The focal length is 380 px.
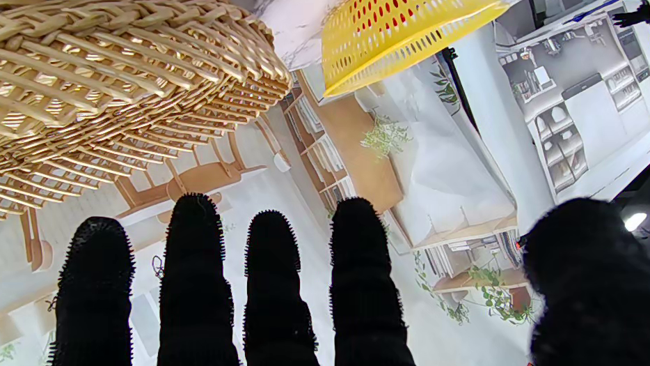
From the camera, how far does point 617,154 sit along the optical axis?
2778 mm

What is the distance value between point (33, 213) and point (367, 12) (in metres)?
0.57

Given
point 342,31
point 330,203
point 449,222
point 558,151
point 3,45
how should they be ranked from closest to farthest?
point 3,45, point 342,31, point 330,203, point 449,222, point 558,151

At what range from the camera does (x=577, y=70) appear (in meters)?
2.72

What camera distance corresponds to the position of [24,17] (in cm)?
14.2

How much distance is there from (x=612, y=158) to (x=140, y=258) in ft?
10.05

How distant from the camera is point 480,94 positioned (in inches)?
79.05

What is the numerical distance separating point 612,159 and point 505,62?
1124 millimetres

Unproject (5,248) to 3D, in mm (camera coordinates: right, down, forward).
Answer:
(-477, 98, 513)

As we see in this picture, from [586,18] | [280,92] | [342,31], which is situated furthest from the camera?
[586,18]

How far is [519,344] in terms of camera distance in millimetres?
1273

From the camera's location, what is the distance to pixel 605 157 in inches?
105.31

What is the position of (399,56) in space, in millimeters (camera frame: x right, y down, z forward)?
(86, -149, 467)

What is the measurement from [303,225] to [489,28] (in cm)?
189.6

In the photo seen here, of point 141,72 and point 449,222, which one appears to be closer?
point 141,72

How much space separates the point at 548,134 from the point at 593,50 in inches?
41.09

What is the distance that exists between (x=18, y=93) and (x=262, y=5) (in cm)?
20.7

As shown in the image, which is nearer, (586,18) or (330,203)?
(330,203)

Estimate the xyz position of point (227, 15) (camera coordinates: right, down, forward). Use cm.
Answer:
(-5.3, -9.0, 20.2)

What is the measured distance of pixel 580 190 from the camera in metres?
2.44

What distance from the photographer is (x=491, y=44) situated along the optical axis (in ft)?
7.21

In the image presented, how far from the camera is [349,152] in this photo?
107.2cm

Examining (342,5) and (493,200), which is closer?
(342,5)
